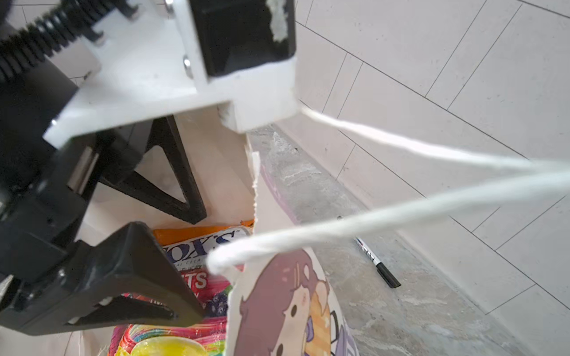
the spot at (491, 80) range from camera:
18.7 inches
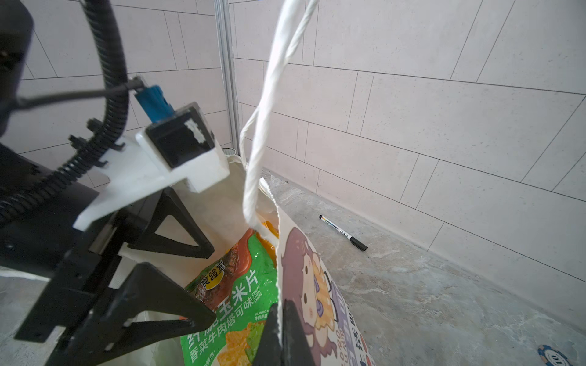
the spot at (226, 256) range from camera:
8.7 inches
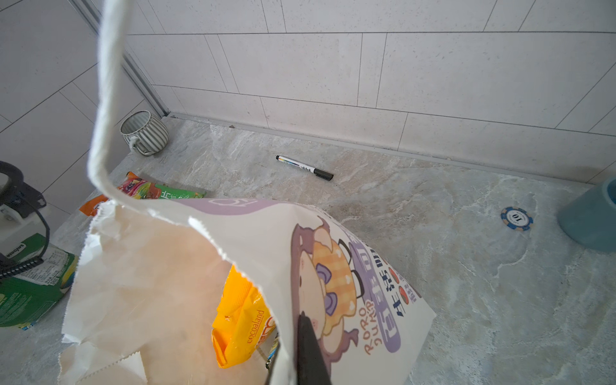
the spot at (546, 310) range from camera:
11.3 inches
